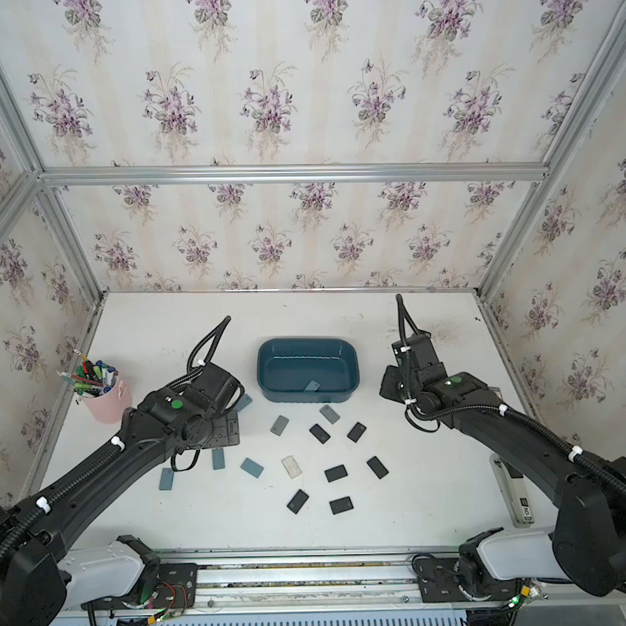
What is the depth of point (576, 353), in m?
0.92
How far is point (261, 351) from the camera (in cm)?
100.3
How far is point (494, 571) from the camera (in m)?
0.62
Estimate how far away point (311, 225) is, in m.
1.11
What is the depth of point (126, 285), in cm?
123.2
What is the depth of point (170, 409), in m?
0.55
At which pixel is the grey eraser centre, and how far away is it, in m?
(279, 423), 0.948 m
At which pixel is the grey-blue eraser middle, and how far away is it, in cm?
(253, 468), 88.1 cm
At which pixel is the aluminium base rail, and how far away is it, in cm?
(352, 597), 73.1 cm
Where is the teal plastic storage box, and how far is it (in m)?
(285, 366), 1.034 m
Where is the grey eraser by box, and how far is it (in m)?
(329, 414), 0.964 m
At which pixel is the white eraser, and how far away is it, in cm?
(289, 463), 88.5 cm
